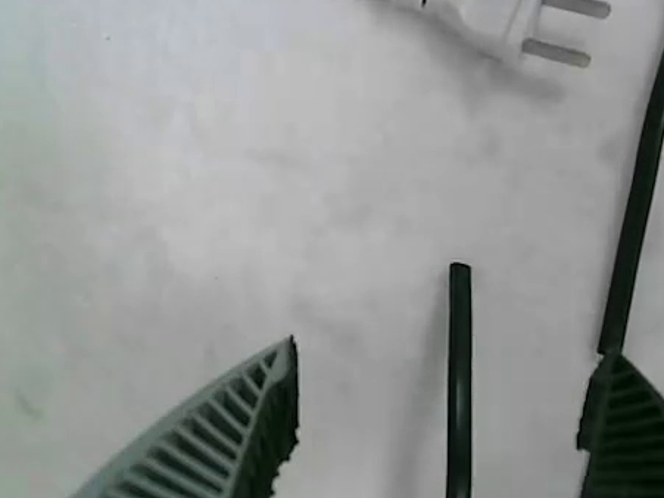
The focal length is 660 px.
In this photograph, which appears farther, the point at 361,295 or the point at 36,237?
the point at 36,237

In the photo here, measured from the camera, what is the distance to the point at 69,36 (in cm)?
19.6

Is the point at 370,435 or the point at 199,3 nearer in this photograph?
the point at 370,435

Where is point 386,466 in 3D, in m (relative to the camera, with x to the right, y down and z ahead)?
(0.013, 0.052, 0.160)

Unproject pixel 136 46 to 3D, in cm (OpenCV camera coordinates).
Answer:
(-5.6, -5.8, 19.1)

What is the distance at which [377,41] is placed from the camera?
0.578 feet

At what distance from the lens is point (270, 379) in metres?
0.11

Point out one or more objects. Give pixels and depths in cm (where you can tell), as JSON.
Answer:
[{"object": "long black cable", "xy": [660, 123]}, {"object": "short black cord", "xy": [458, 330]}, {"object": "loose white plug", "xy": [498, 8], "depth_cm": 15.9}]

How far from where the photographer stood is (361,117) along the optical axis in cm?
17.4

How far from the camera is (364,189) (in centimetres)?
17.1

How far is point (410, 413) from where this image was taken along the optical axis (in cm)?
16.0

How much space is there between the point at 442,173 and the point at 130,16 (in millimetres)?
102

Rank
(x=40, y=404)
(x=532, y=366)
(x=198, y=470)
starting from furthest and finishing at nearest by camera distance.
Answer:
(x=40, y=404), (x=532, y=366), (x=198, y=470)

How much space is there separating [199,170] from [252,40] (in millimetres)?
39

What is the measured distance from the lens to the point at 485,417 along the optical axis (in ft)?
0.52

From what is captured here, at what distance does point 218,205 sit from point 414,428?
7.6 cm

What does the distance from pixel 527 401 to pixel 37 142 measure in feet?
0.50

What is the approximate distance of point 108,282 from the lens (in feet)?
0.60
